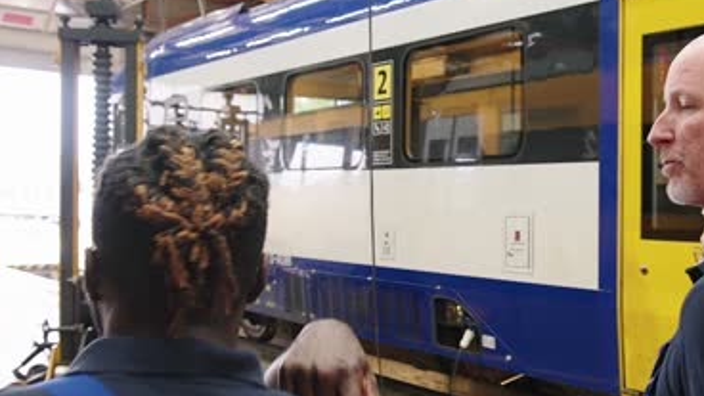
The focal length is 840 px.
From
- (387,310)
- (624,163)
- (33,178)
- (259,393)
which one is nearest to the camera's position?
(259,393)

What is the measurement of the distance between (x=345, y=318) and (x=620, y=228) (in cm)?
279

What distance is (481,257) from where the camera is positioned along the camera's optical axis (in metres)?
5.03

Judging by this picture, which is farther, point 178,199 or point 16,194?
point 16,194

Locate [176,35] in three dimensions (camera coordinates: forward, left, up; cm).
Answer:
(882, 177, 167)

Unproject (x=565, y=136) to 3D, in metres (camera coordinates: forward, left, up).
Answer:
(4.50, -1.17, 0.34)

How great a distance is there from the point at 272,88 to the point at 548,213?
3211 mm

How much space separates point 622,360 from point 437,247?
5.13 feet

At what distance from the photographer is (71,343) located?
5.79 metres

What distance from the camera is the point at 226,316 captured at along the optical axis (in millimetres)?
1151

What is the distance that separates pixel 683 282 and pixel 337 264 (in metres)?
3.06

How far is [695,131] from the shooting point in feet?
4.31

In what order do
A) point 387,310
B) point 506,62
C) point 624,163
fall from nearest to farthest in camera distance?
point 624,163
point 506,62
point 387,310

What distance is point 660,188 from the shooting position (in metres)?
3.97

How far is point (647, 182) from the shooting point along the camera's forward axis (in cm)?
404

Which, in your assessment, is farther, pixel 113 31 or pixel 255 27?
pixel 255 27

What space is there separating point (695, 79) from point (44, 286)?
14390mm

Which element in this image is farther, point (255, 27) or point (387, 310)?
point (255, 27)

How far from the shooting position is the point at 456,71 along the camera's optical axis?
5.31 metres

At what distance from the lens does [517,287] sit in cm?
476

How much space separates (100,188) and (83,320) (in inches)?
206

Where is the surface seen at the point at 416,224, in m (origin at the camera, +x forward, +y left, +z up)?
(5.54, -0.43, -0.18)

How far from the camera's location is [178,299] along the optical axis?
110 cm
